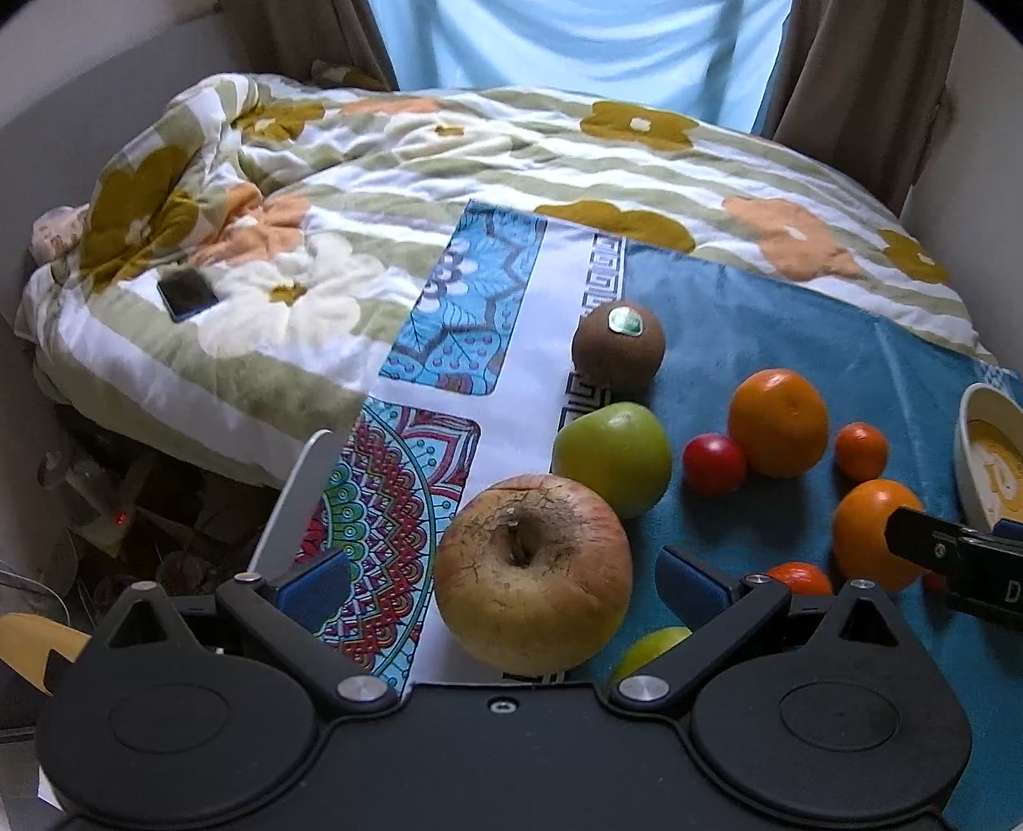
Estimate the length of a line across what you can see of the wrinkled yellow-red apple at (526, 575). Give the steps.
Real size ≈ 6.9 cm
Edges: (433, 575), (632, 575)
Size in the image = 632 − 433 = 199 px
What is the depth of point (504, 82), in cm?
121.0
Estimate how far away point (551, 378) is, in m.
0.268
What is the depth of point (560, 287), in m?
0.310
